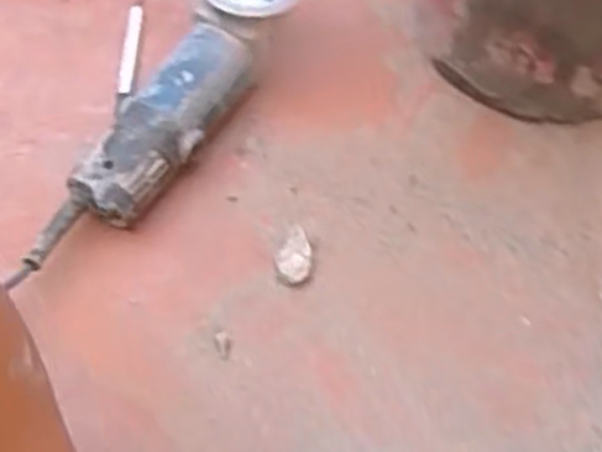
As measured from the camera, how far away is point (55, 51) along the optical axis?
81.0 centimetres

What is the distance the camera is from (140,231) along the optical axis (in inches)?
27.94

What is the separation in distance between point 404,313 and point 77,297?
0.24 m

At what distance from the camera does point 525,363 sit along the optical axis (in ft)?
2.16

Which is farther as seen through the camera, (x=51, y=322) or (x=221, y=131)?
(x=221, y=131)

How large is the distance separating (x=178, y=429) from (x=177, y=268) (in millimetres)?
129

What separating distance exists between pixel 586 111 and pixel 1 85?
50.0 cm

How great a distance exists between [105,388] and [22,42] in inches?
13.82

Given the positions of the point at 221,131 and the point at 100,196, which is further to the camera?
the point at 221,131

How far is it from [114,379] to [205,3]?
12.38 inches

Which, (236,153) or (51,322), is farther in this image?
(236,153)

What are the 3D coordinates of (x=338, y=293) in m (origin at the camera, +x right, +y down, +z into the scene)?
(0.029, 0.052, 0.683)

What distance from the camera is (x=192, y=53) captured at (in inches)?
28.82

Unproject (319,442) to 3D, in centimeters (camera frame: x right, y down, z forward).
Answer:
(1.3, 15.2, 62.5)

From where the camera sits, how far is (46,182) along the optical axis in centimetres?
74.0

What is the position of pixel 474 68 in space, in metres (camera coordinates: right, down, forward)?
(0.145, -0.132, 0.750)

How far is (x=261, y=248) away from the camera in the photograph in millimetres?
699

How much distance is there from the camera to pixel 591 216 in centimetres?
71.7

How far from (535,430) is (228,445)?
0.716ft

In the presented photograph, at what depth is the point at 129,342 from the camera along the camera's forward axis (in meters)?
0.66

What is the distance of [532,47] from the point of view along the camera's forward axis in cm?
69.2
